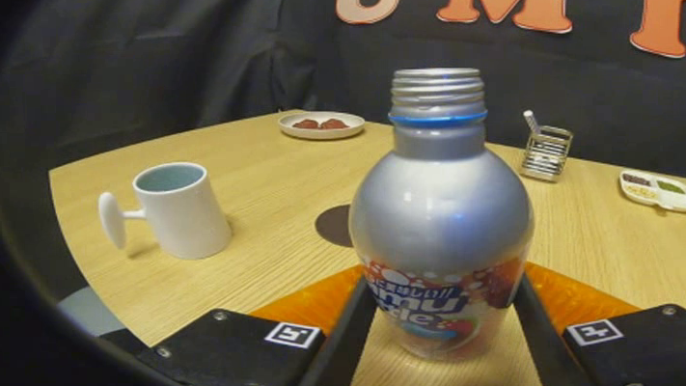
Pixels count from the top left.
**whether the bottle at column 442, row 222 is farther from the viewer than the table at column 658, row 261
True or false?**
False

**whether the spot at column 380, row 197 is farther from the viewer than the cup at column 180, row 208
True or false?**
False

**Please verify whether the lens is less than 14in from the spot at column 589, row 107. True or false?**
False

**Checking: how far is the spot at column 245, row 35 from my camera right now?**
927mm

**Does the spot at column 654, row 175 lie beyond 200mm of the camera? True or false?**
True

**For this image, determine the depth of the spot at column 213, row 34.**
850mm

